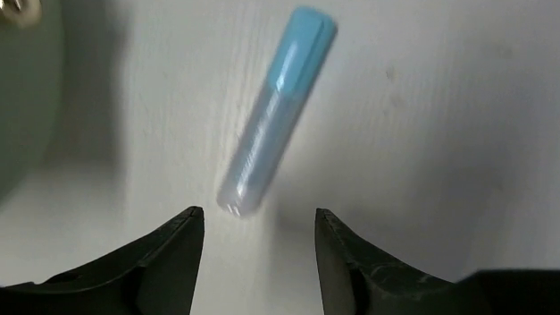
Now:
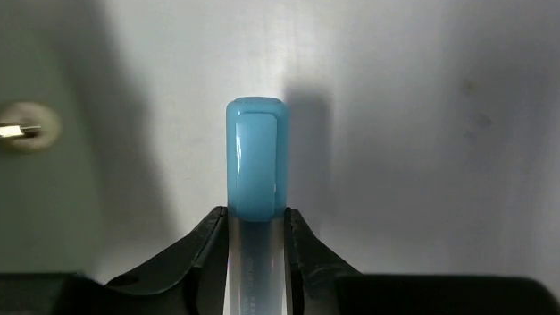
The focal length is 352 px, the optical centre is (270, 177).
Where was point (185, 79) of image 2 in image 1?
[166, 20]
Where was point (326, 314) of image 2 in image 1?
on the gripper
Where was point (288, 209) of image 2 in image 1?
on the gripper
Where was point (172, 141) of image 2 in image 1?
[141, 72]
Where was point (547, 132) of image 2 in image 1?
[440, 124]
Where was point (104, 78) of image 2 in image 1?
[94, 4]
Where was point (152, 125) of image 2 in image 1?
[126, 54]
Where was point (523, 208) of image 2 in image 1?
[415, 184]
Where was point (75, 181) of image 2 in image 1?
[41, 83]
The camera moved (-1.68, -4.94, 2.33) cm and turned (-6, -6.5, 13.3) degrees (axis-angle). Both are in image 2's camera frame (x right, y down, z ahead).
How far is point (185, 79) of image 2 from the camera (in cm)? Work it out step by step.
Match in image 1: (166, 20)
Lens distortion: small
Without the rotation = (166, 20) rotated by (6, 6.5, -13.3) degrees = (166, 5)
Parallax in y = 5 - 79 = -74 px
Pixels from centre = 5 - 177 = -172 px
Depth = (focal length * move down - pixels from centre * move ahead) / parallax = (352 * (-4.94) - (-172) * 2.33) / (-74) = (-1738.88 - (-400.76)) / (-74) = -1338.12 / (-74) = 18.1 cm
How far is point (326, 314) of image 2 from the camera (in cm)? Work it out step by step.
Match in image 1: it moves with the camera, so can't triangulate
Depth ~ 4.4 cm
